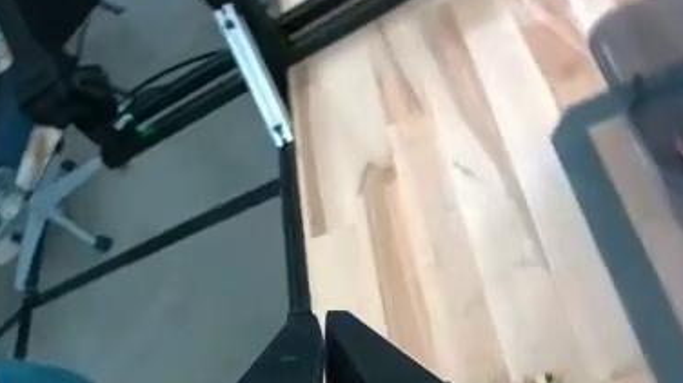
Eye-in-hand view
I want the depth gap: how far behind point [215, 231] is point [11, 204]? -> About 1.3 ft.
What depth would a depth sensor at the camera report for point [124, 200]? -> About 7.3 ft.
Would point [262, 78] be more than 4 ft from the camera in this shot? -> No.
